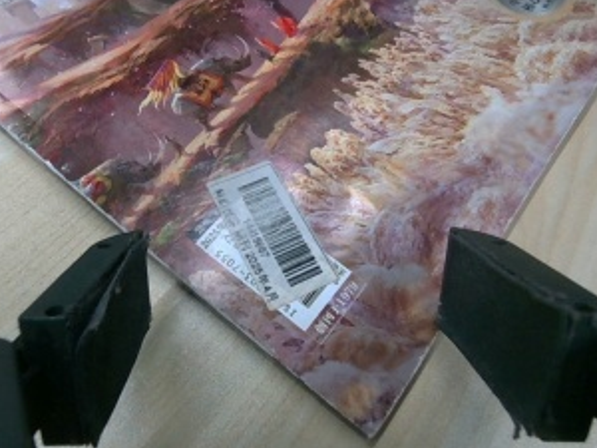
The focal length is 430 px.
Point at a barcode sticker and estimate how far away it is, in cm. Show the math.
Location: (281, 253)
Edge pixels: (238, 248), (300, 218)
Apparent size = √((300 − 238)² + (248 − 218)²) = 69 px
Real size ≈ 1.8 cm
Distance = focal length × real size / apparent size = 430 × 1.8 / 69 = 11.2 cm
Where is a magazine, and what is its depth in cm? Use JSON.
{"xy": [289, 126], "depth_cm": 12.9}
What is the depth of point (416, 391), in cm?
10.1
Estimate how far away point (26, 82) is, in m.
0.137
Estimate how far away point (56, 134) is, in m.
0.127
